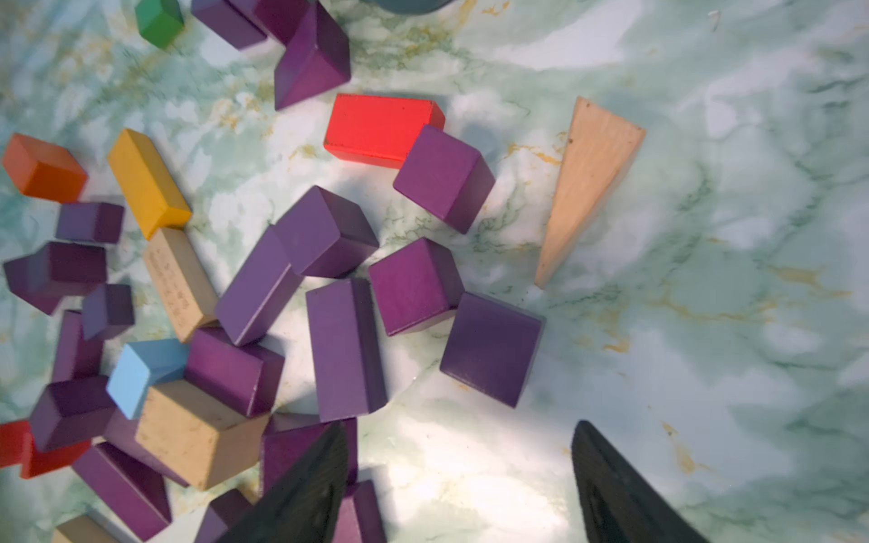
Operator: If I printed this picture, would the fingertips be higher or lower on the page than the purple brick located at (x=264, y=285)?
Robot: lower
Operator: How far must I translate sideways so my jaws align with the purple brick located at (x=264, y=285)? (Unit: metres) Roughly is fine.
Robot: left 0.10 m
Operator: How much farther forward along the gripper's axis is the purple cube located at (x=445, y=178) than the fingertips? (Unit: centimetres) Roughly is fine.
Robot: around 6 cm
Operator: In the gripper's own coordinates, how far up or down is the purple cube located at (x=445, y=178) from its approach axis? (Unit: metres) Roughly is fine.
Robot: up 0.06 m
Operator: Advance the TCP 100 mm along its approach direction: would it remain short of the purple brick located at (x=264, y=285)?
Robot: no
